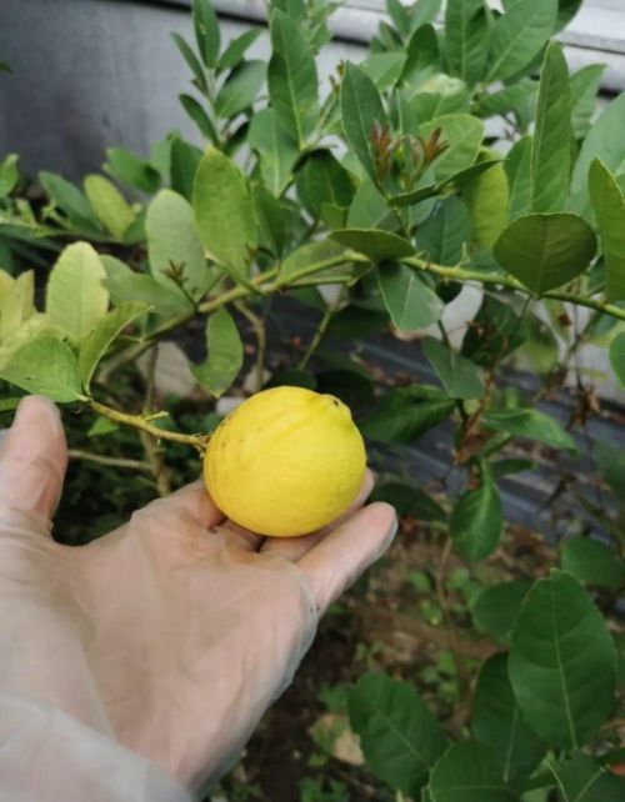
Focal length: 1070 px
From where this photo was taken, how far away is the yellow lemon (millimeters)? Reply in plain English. The yellow lemon is at a depth of 427 mm.
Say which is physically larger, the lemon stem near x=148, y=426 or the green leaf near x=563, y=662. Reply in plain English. Of the green leaf near x=563, y=662 and the lemon stem near x=148, y=426, the object with the longer maximum extent is the green leaf.
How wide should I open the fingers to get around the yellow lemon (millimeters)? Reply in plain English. The yellow lemon has a width of 60 mm.
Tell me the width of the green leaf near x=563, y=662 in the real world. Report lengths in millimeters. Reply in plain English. From the image, the width of the green leaf near x=563, y=662 is estimated at 43 mm.
